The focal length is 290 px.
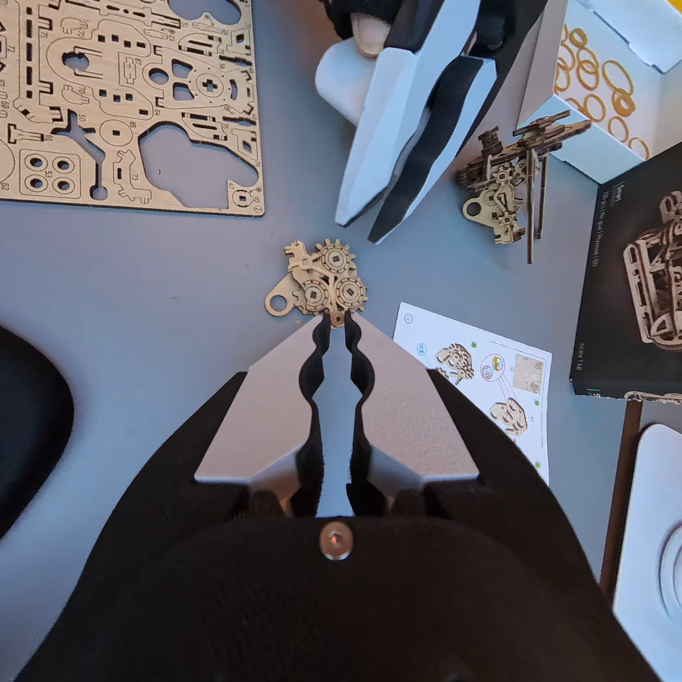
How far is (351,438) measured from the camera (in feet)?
0.59

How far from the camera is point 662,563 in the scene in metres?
0.24

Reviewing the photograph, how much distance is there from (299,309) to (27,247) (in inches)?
5.45

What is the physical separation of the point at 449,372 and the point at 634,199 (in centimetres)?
21.5

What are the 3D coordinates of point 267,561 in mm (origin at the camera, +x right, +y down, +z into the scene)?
(-12, 37, 47)

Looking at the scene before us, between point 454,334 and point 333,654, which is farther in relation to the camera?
point 454,334

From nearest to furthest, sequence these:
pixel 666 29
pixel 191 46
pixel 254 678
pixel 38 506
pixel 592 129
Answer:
pixel 254 678 < pixel 38 506 < pixel 191 46 < pixel 592 129 < pixel 666 29

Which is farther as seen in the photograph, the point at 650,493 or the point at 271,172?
the point at 650,493

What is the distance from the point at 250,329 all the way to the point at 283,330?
0.02m

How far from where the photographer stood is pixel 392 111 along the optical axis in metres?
0.11

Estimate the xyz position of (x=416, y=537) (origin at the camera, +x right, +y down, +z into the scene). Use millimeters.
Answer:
(13, 35, 50)

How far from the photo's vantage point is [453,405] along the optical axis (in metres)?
0.08

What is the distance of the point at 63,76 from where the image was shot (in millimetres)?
152

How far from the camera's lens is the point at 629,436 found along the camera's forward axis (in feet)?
0.82

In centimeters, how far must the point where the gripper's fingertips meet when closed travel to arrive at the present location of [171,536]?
11.5

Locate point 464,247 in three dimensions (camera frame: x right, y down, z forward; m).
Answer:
(0.095, -0.072, 0.220)

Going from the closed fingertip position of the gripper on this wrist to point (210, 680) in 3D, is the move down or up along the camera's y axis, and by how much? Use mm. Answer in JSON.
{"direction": "down", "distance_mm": 57}

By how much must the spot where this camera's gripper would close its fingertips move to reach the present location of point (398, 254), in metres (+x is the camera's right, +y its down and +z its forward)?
(0.043, -0.048, 0.050)

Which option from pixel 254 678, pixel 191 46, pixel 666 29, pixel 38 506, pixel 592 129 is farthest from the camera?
pixel 666 29

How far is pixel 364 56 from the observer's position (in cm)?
12.5

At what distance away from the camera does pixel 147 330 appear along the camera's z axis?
0.15 metres

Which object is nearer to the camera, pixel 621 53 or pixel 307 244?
pixel 307 244

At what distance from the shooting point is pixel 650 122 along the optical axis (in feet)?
0.98

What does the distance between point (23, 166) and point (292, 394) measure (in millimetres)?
187

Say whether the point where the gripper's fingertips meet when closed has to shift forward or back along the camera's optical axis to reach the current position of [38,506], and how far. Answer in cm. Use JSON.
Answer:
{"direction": "back", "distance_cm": 1.8}

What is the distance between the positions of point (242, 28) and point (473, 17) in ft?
0.50

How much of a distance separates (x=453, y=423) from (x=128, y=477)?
0.16 m
